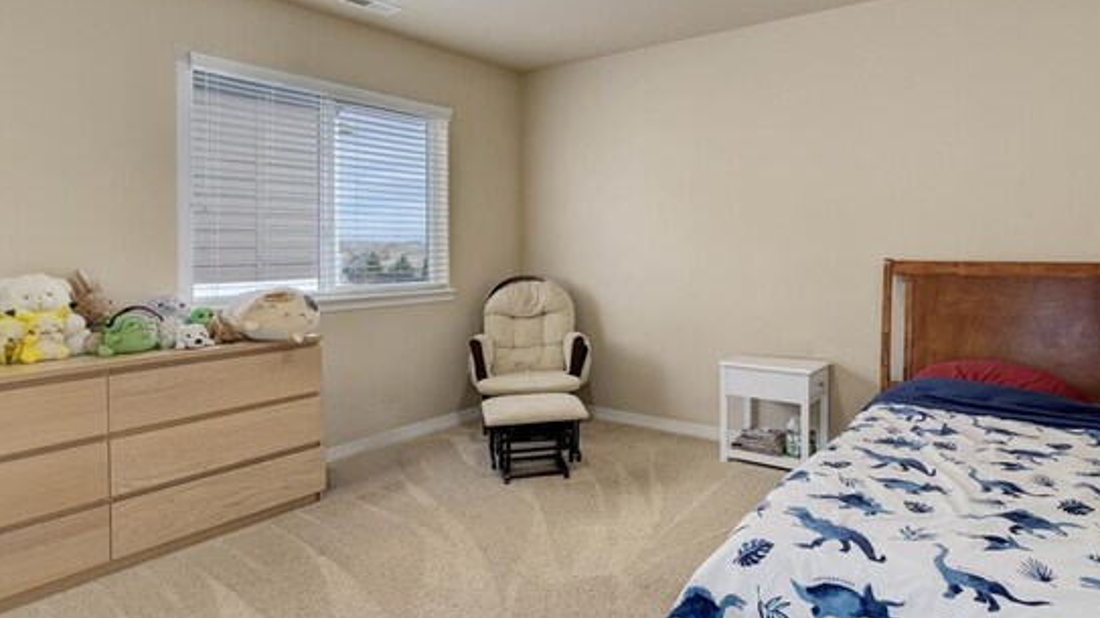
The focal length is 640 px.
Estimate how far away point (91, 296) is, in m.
2.80
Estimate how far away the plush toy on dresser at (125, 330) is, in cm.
275.2
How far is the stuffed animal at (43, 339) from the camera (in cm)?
251.6
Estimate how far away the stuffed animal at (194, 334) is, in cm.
290.8
